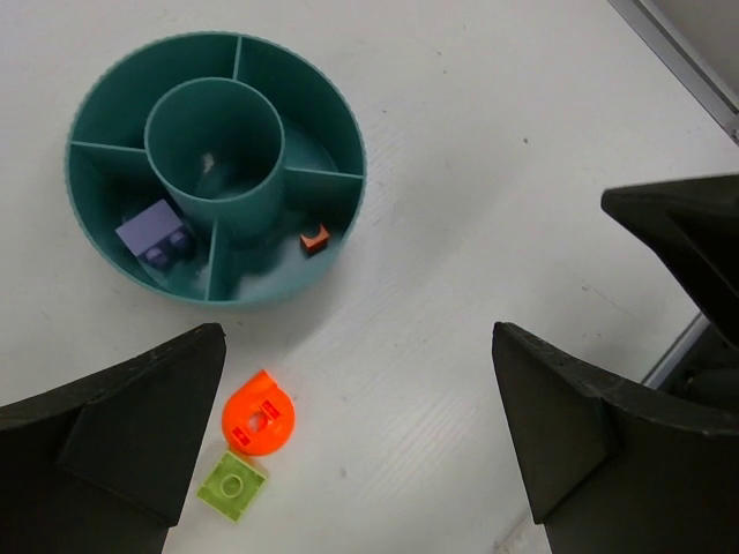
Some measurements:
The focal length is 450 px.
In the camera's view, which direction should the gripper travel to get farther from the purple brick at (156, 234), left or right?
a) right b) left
a)

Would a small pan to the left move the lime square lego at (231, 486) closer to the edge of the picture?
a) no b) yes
a)

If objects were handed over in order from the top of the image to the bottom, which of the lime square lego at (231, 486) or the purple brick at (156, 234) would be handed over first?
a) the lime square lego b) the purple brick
b)

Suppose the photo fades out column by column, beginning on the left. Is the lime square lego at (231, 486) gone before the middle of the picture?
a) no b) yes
b)

